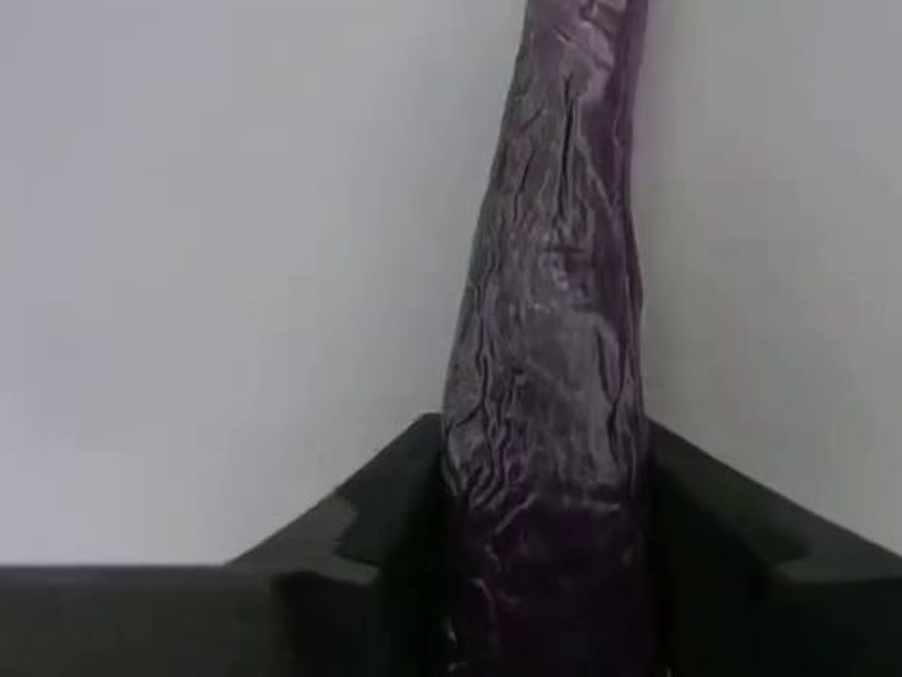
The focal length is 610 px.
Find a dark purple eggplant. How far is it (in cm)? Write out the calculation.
Position in the image: (553, 339)
Edge pixels: (455, 340), (640, 337)
Size in pixels = √((640 − 455)² + (340 − 337)²) = 185 px
Physical size ≈ 2.6 cm
Distance = focal length × physical size / size in pixels = 610 × 2.6 / 185 = 8.6 cm
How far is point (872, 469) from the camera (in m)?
0.106
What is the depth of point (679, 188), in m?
0.112
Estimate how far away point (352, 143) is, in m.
0.121
